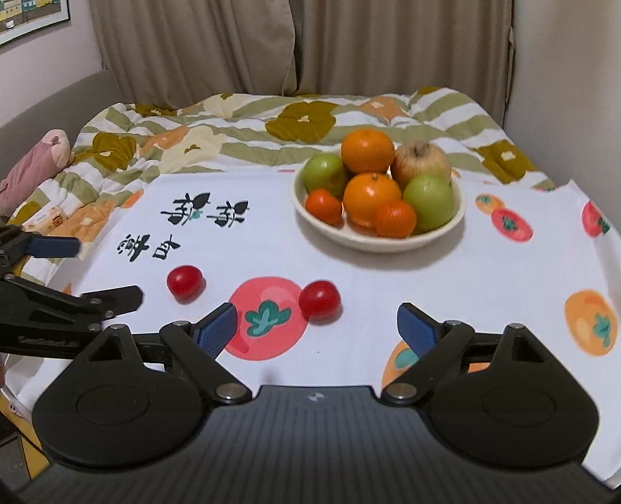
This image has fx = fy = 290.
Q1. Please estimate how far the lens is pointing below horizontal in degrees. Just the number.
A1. 46

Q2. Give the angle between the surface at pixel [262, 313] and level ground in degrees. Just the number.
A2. 0

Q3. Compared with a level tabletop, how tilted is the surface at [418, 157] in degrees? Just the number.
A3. 17

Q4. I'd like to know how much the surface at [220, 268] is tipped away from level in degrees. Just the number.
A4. 0

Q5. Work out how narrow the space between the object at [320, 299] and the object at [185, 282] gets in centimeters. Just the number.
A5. 9.6

